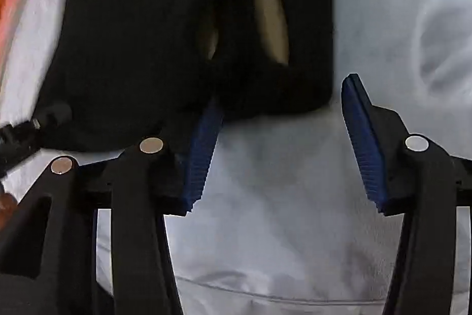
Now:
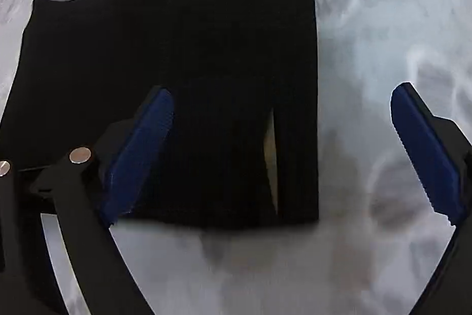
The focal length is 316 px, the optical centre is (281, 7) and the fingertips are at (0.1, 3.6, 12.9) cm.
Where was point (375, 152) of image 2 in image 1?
[417, 2]
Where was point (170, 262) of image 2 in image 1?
[218, 172]
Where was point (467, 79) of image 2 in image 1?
out of view
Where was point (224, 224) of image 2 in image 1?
[262, 114]
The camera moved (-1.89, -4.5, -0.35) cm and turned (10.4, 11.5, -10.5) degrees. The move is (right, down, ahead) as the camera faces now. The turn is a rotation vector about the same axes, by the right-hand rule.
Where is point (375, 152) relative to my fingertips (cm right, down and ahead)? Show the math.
Same point in image 1: (417, 2)
Lens distortion: too large to triangulate
Depth by eye ≈ 15.6 cm
Right of the camera ≈ 5.2 cm
Down from the camera ≈ 8.0 cm
Offset = (right, down, depth) − fingertips = (5.2, 8.0, 15.6) − (0.1, 3.6, 12.9) = (5.1, 4.4, 2.7) cm
Is that point where the fingertips would close? no
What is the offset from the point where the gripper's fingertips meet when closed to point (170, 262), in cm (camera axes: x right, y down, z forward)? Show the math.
Same point in image 1: (218, 172)
Lens distortion: too large to triangulate
Depth by eye ≈ 13.8 cm
Right of the camera ≈ -6.9 cm
Down from the camera ≈ 15.8 cm
Offset = (right, down, depth) − fingertips = (-6.9, 15.8, 13.8) − (0.1, 3.6, 12.9) = (-7.0, 12.2, 0.9) cm
Is that point where the fingertips would close? no
